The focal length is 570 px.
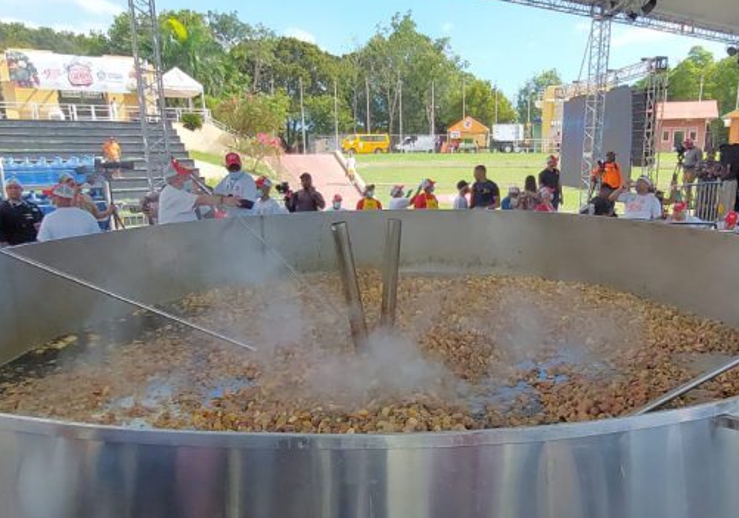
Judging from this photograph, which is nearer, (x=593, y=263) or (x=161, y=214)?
(x=593, y=263)

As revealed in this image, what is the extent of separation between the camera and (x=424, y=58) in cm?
5288

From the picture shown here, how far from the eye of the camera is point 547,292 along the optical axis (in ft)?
14.9

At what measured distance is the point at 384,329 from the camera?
11.7 feet

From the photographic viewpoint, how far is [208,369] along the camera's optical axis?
10.8 feet

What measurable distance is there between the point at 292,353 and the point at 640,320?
2.35 m

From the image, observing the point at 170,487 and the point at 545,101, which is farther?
the point at 545,101

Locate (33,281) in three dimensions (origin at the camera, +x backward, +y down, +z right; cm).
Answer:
(-361, 14, -193)

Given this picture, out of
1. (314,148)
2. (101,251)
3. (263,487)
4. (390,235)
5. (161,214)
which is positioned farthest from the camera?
(314,148)

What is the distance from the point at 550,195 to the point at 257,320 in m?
4.83

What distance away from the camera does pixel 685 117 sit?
38526mm

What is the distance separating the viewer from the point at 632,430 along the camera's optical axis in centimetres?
108

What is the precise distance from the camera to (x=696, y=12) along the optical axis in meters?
9.88

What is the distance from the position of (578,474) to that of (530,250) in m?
4.22

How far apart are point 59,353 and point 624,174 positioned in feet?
29.3

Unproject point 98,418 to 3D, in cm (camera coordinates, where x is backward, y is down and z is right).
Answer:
(-278, 74, -123)

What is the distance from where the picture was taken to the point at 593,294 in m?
4.40

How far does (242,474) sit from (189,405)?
1.89 m

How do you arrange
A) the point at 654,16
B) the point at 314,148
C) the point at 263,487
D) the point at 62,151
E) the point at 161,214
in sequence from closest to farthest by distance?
the point at 263,487 → the point at 161,214 → the point at 654,16 → the point at 62,151 → the point at 314,148

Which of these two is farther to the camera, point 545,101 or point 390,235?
point 545,101

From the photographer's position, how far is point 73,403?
9.68ft

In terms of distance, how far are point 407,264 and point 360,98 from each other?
157 ft

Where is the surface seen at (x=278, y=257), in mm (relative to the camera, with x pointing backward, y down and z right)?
(-5255, -5, -791)
